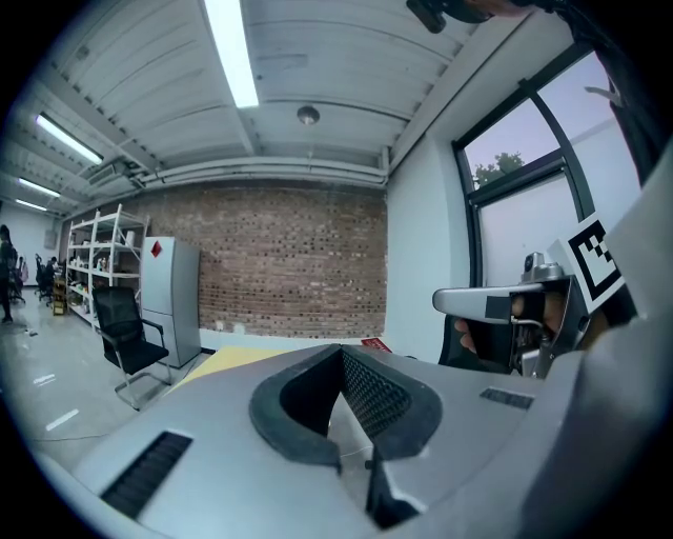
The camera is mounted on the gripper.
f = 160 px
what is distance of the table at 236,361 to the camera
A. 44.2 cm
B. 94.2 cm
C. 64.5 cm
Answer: C. 64.5 cm
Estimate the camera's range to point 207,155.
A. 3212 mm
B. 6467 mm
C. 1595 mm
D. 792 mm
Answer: C. 1595 mm
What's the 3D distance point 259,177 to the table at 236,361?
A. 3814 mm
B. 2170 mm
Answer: B. 2170 mm
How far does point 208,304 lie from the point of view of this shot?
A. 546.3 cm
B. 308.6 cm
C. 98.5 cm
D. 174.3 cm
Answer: D. 174.3 cm
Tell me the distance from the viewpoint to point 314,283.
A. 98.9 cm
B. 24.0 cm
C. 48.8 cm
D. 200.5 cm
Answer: D. 200.5 cm
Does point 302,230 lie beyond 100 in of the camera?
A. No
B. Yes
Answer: A. No
